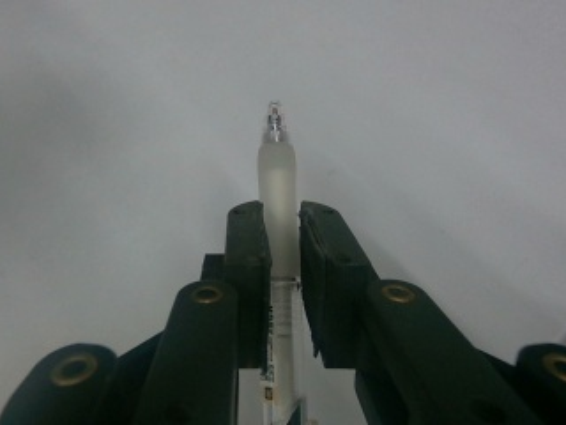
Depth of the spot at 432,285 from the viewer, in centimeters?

About 13.4 cm

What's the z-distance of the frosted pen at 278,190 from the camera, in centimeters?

About 9.3 cm

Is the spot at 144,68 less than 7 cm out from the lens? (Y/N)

N

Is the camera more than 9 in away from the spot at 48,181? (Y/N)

N

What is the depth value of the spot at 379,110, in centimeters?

About 16.3 cm

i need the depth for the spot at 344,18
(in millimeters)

About 184 mm

